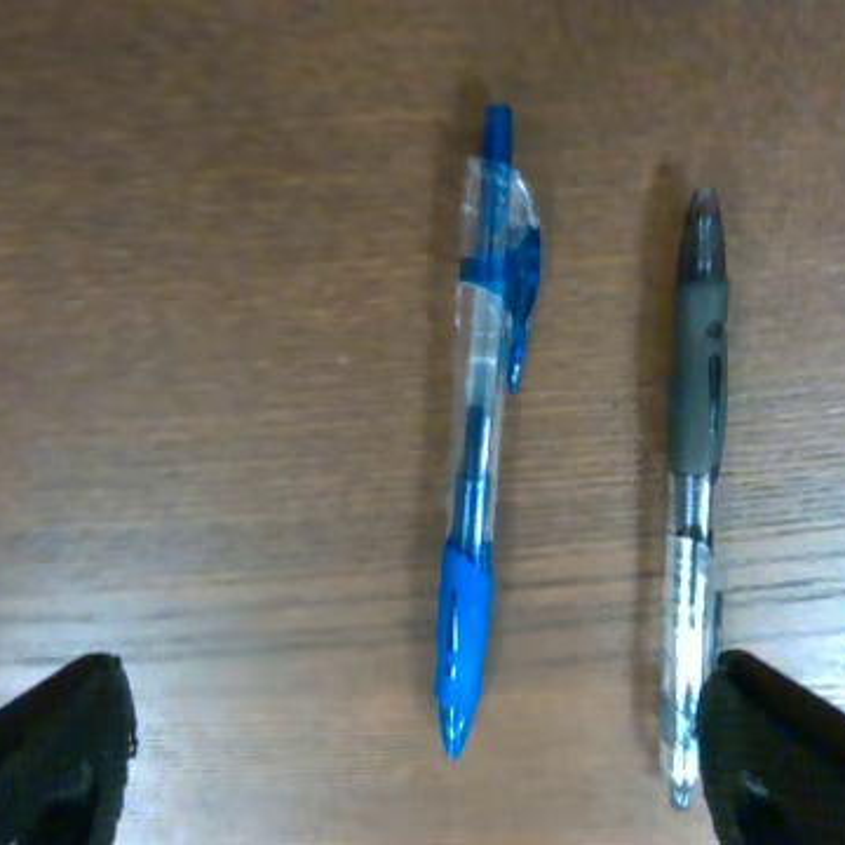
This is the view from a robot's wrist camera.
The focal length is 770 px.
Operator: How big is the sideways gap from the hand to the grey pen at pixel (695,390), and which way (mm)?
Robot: 54 mm to the right
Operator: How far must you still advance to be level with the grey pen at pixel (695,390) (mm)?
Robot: 71 mm
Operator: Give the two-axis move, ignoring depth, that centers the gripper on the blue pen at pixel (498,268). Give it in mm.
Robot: 14 mm to the right, 34 mm up
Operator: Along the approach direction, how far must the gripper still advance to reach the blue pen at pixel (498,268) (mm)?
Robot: 78 mm
